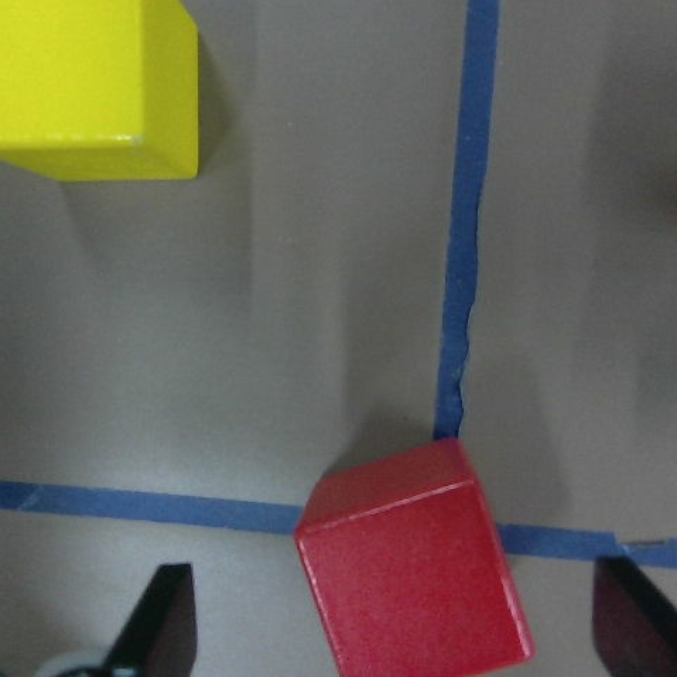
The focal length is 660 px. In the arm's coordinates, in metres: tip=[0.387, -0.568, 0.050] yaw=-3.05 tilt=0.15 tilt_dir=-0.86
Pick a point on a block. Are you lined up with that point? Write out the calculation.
Block: at (410, 566)
Where the gripper would land: (389, 567)
Error right in the image ≈ 0.005 m
Error up in the image ≈ 0.001 m
Image right, in the arm's axes = (cos(yaw), sin(yaw)) = (cos(-3.05), sin(-3.05)) = (-0.996, -0.091)
Image up, in the arm's axes = (-sin(yaw), cos(yaw)) = (0.091, -0.996)
Move = error right × image right + error up × image up = 0.005 × (-0.996, -0.091) + 0.001 × (0.091, -0.996) = (-0.005, -0.001) m
Goal = tip + move = (0.387, -0.568) + (-0.005, -0.001) = (0.382, -0.569) m
Distance to move = √((-0.005)² + (-0.001)²) = 0.005 m
Lined up (within 0.02 m)? 0.005 < 0.02, so yes
